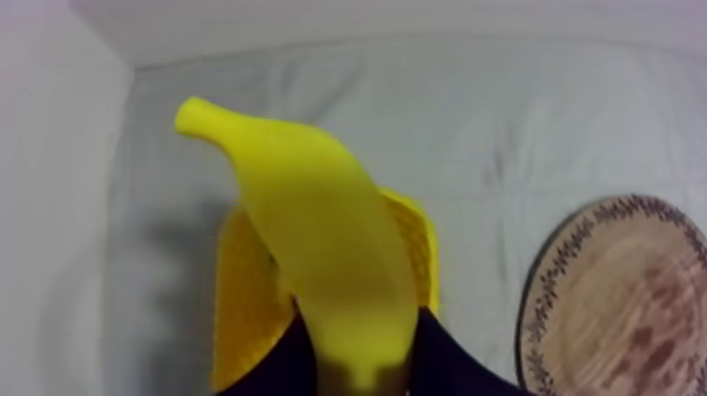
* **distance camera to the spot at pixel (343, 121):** 480 millimeters
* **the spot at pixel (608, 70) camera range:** 468 millimeters
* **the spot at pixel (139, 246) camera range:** 456 millimeters
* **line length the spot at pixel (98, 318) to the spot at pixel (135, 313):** 57 millimeters
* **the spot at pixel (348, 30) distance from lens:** 483 millimeters
